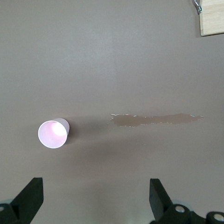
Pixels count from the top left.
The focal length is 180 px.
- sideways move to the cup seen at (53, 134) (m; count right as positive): -0.16
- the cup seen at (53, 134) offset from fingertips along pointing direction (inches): 15
